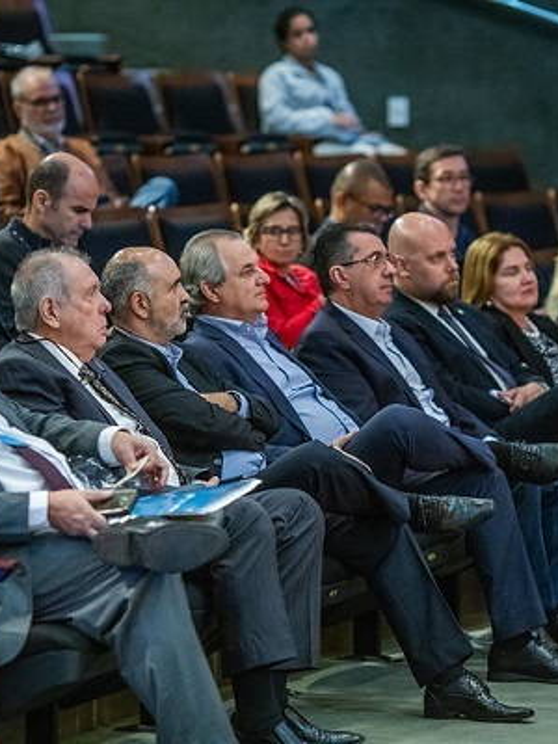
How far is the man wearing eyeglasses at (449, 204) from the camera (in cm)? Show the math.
Opposite edges: (451, 144), (459, 264)
Real span ≈ 36.5 cm
Apparent span = sqrt((459 - 451)^2 + (264 - 144)^2) = 120 px
Focal length ≈ 3360 px
Distance = focal length * real span / apparent span = 3360 * 36.5 / 120 = 1022.0 cm
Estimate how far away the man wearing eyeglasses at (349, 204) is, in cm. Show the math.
Opposite edges: (353, 159), (312, 266)
Real span ≈ 33.4 cm
Apparent span = sqrt((353 - 312)^2 + (266 - 159)^2) = 115 px
Distance = focal length * real span / apparent span = 3360 * 33.4 / 115 = 975.9 cm
